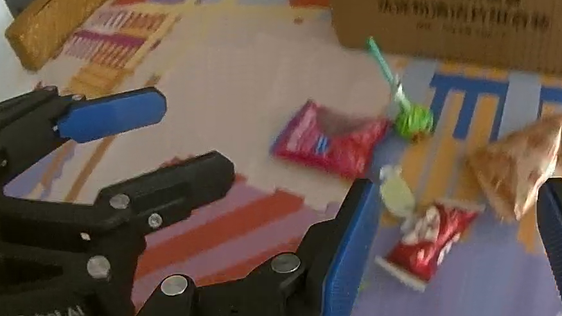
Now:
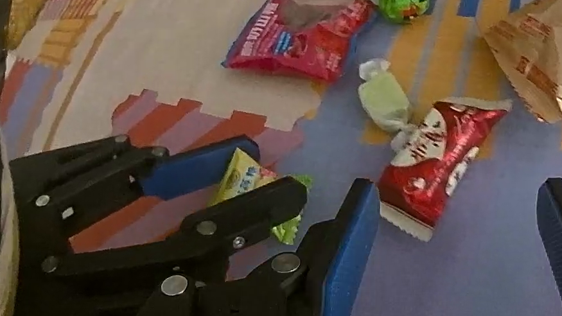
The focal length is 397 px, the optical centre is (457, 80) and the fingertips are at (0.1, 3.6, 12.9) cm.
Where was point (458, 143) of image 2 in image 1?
[447, 231]
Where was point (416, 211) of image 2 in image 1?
[416, 272]
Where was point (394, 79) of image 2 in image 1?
[404, 183]
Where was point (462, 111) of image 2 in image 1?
[451, 210]
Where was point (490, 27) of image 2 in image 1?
[475, 150]
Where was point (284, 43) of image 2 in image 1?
[322, 146]
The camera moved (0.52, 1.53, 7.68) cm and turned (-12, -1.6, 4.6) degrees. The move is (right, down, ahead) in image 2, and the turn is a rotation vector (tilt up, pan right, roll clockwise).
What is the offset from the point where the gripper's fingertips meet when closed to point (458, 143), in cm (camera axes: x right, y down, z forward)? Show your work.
Match in image 1: (447, 231)
Lens distortion: small
Without the rotation = (447, 231) rotated by (12, 1.6, -4.6) degrees = (467, 142)
Parallax in x = 467 - 458 = 9 px, too small to triangulate
Depth by eye ≈ 14.2 cm
Right of the camera = (x - centre x) × depth / focal length = (458 - 457) × 14.2 / 397 = 0.0 cm
Down from the camera = (y - centre y) × depth / focal length = (143 - 80) × 14.2 / 397 = 2.3 cm
Offset = (right, down, depth) - fingertips = (0.0, 2.3, 14.2) - (0.1, 3.6, 12.9) = (-0.1, -1.3, 1.3) cm
Would the fingertips close on that exact spot? no
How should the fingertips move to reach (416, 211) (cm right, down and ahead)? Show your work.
Match in image 1: (416, 272)
Lens distortion: too large to triangulate
Depth by eye ≈ 13.2 cm
Right of the camera = (x - centre x) × depth / focal length = (416 - 457) × 13.2 / 397 = -1.4 cm
Down from the camera = (y - centre y) × depth / focal length = (211 - 80) × 13.2 / 397 = 4.4 cm
Offset = (right, down, depth) - fingertips = (-1.4, 4.4, 13.2) - (0.1, 3.6, 12.9) = (-1.5, 0.8, 0.3) cm
Would the fingertips close on that exact spot? yes
